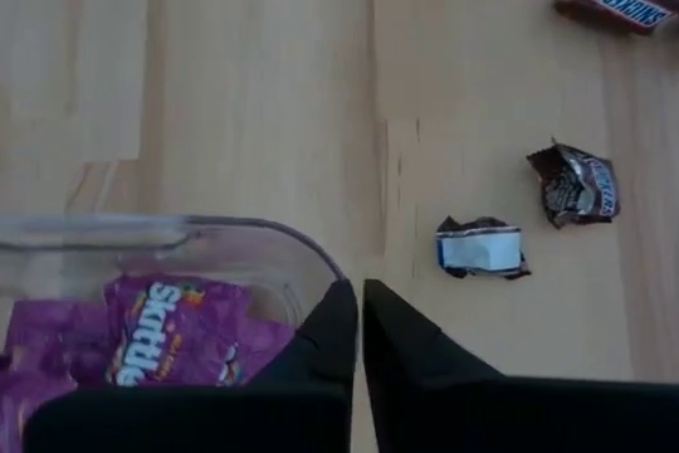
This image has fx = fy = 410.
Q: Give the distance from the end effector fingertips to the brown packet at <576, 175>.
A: Estimated at 13.3 cm.
